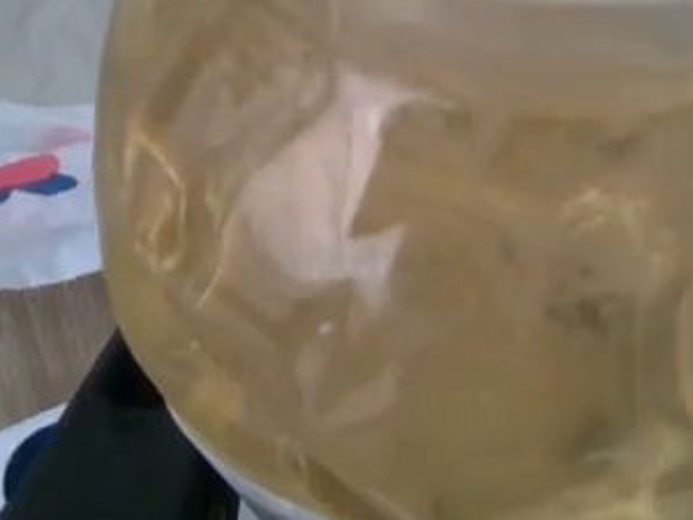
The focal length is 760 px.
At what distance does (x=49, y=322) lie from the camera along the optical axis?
9.40 inches

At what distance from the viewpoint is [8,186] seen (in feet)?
0.616

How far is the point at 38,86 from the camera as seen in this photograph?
25.9cm

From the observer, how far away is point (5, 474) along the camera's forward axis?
17.0cm
